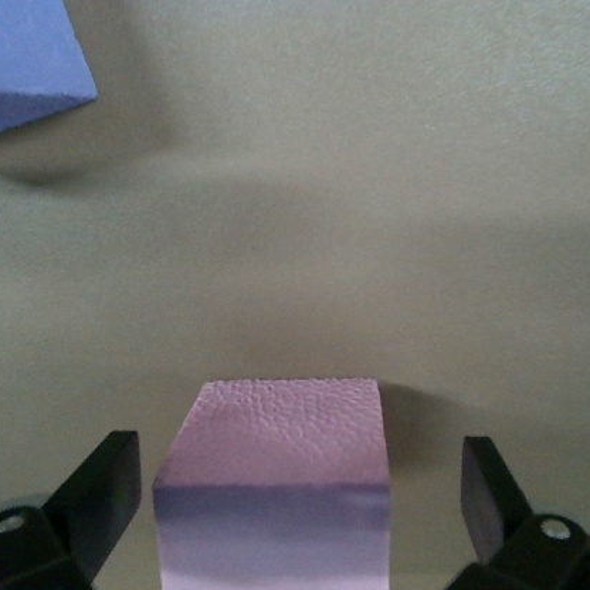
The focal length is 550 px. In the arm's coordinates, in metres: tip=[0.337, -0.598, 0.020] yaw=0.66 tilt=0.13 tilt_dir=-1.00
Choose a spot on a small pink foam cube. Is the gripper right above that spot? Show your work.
Small pink foam cube: pixel (275, 477)
Going straight down, the gripper lands at: (301, 463)
Offset right in the image ≈ -0.003 m
Offset up in the image ≈ 0.017 m (measured in the arm's xy plane; from this camera angle, the point appears below the landing spot)
Image right, in the arm's axes = (cos(yaw), sin(yaw)) = (cos(0.66), sin(0.66)) = (0.790, 0.613)
Image up, in the arm's axes = (-sin(yaw), cos(yaw)) = (-0.613, 0.790)
Move = offset right * image right + offset up * image up = -0.003 * (0.790, 0.613) + 0.017 * (-0.613, 0.790) = (-0.013, 0.012) m
Target = tip + move = (0.337, -0.598) + (-0.013, 0.012) = (0.324, -0.586) m
Distance to move = sqrt((-0.013)^2 + 0.012^2) = 0.018 m
Lined up (within 0.02 m)? 0.018 < 0.02, so yes
